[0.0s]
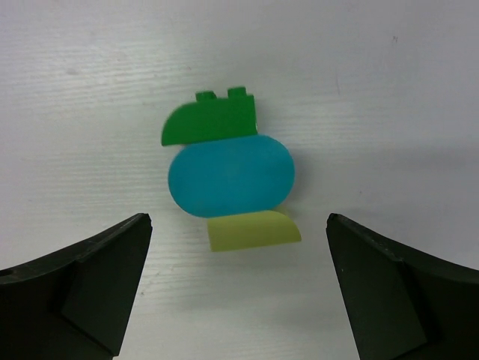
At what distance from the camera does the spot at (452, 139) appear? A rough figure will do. 17 cm
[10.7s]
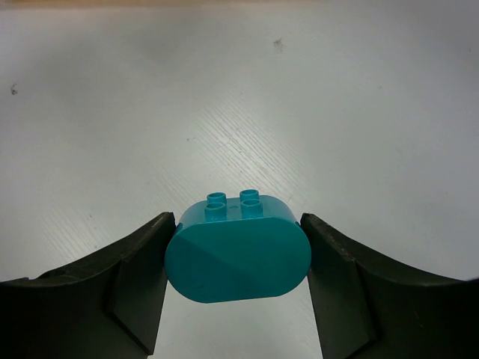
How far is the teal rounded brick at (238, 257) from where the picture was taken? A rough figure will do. 12 cm
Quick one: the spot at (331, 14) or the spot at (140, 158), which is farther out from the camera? The spot at (331, 14)
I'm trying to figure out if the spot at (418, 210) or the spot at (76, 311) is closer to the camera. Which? The spot at (76, 311)
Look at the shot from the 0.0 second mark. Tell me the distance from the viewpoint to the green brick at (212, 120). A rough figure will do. 14 cm
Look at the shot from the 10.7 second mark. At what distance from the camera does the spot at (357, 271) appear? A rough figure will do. 8 cm
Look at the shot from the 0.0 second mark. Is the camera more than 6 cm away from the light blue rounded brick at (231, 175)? Yes
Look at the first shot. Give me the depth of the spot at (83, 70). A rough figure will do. 17 cm
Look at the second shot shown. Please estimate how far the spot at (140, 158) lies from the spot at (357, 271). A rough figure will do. 31 cm
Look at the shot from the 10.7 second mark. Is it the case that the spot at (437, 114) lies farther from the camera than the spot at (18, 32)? No
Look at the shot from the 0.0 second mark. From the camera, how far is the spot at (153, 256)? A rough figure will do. 19 cm
